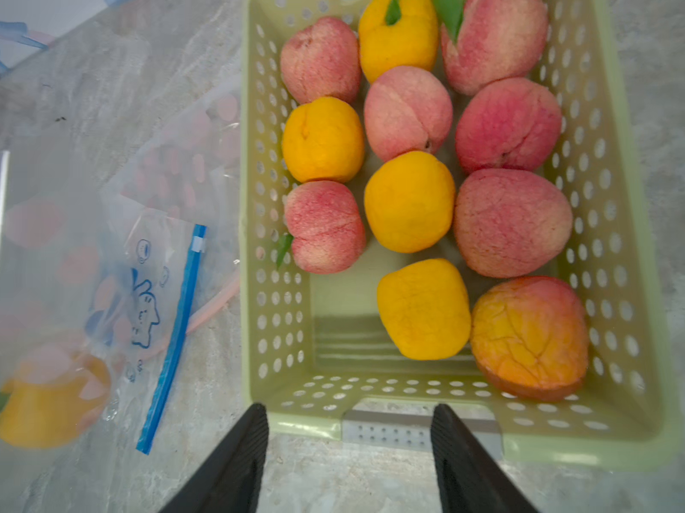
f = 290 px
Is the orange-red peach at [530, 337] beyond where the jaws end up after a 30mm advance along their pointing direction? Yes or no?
Yes
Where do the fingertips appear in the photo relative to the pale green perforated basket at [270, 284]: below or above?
Below
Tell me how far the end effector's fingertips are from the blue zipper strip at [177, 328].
277mm
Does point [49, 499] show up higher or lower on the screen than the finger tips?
Lower
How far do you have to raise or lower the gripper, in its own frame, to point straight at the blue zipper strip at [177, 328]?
Down: 111mm
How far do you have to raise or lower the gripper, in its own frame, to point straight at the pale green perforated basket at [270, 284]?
Down: 24mm
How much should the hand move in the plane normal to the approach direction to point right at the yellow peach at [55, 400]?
Left: 199mm and down: 79mm
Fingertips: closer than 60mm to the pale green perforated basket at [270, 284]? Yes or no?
No
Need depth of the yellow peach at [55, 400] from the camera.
192mm
